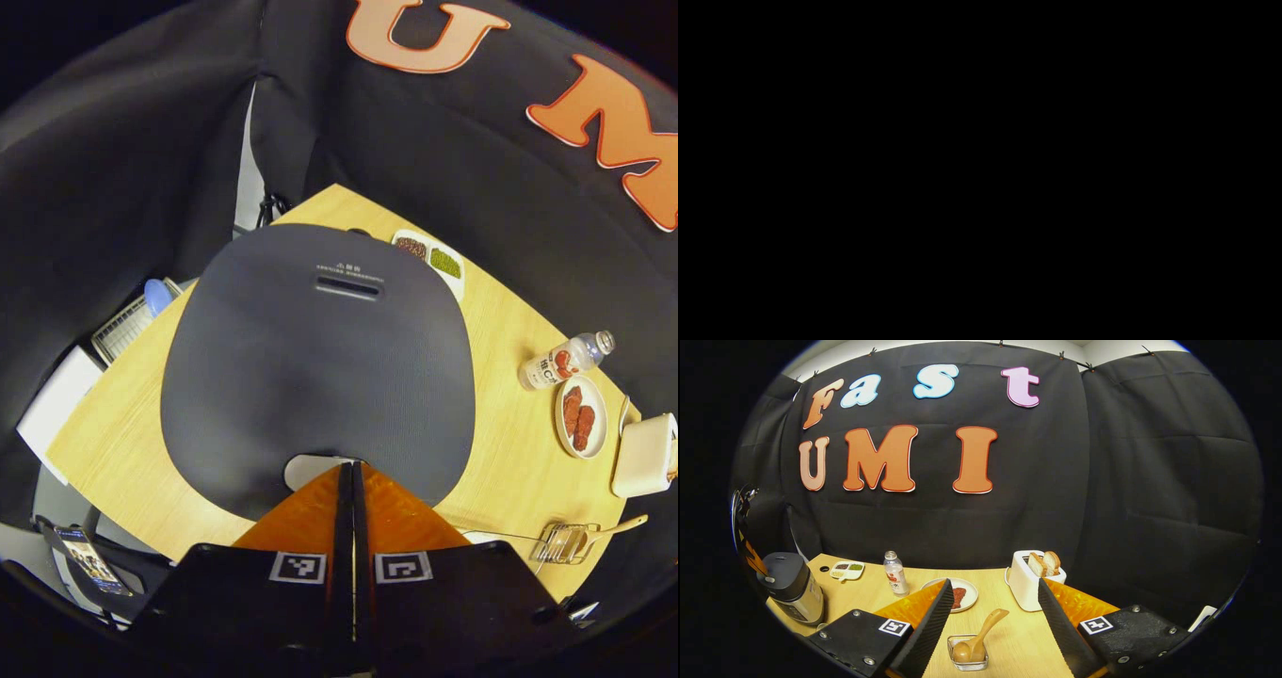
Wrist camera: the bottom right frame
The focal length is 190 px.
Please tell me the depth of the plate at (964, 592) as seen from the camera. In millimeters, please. Approximately 575 mm
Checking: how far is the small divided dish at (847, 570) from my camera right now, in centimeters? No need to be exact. Approximately 60 cm
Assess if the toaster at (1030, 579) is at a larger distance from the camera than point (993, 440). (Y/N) N
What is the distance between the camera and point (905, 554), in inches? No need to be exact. Approximately 30 in
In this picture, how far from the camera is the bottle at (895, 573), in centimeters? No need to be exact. Approximately 50 cm
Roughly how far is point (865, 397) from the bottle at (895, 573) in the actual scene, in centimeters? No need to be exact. Approximately 86 cm
